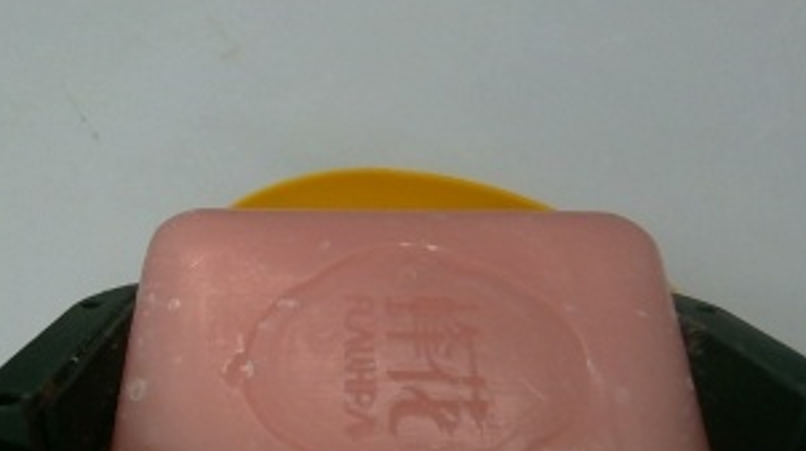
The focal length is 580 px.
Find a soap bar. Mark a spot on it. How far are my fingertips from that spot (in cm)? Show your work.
Where the fingertips would meet: pixel (386, 329), depth ≈ 11.2 cm
Soap bar: pixel (409, 422), depth ≈ 7.2 cm
Forward = object depth − fingertip depth = 7.2 − 11.2 = -4.0 cm
Right of the fingertips ≈ 0.0 cm
Down from the fingertips ≈ 0.9 cm
Total distance = √(forward² + right² + down²) = √((-4.0)² + 0.0² + 0.9²) = 4.1 cm
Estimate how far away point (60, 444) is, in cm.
6.7
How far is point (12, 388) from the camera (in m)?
0.066
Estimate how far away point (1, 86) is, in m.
0.283
